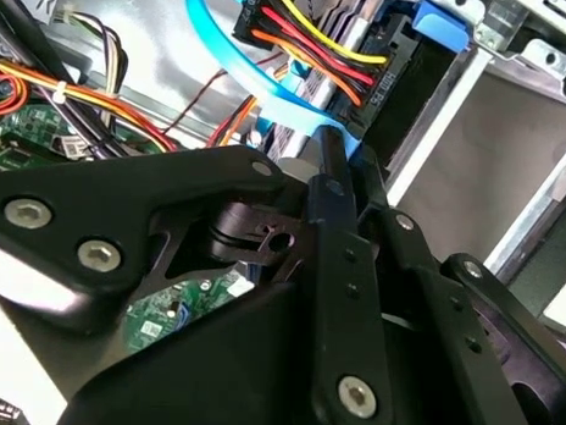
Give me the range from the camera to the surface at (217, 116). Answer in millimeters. 313 mm.
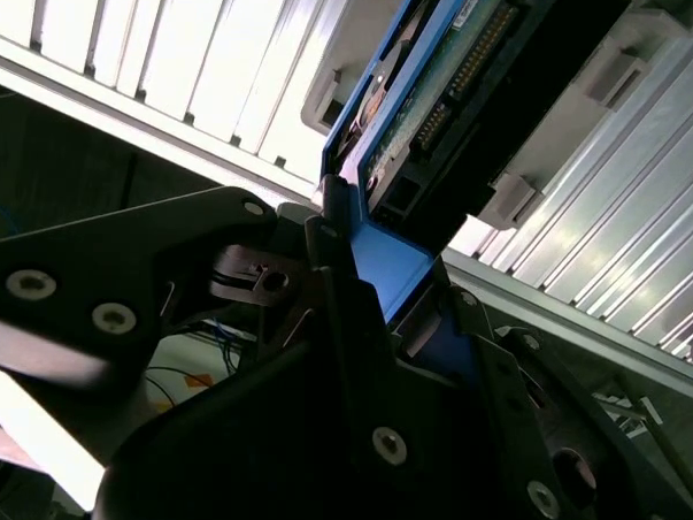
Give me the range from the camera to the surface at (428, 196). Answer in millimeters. 123 mm.
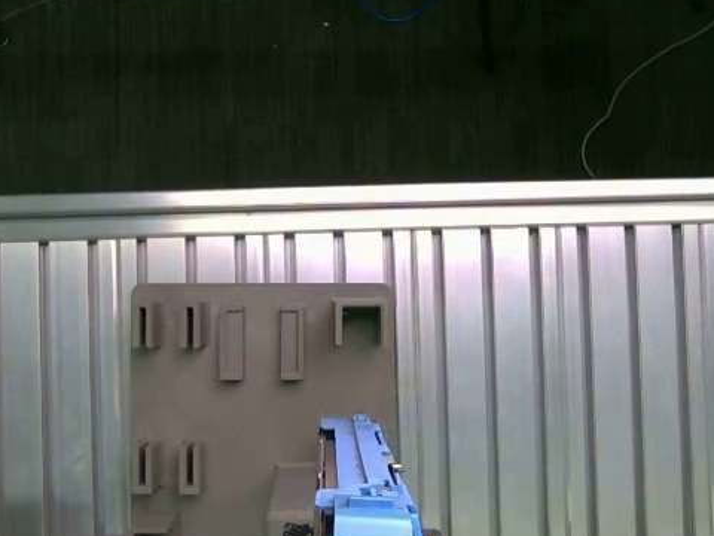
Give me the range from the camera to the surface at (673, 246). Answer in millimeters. 497 mm.
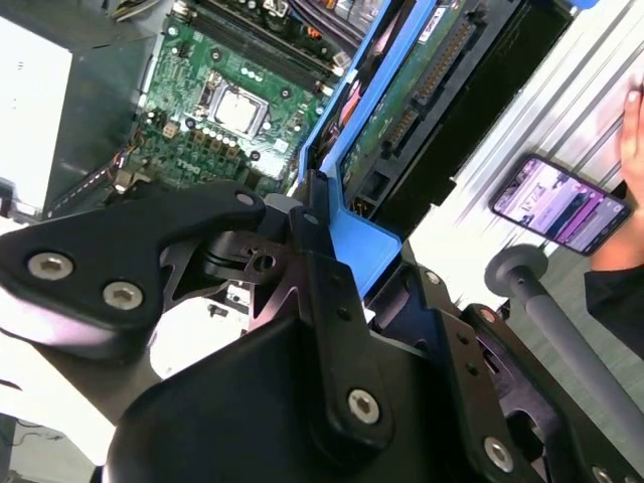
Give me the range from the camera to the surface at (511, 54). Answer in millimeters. 105 mm.
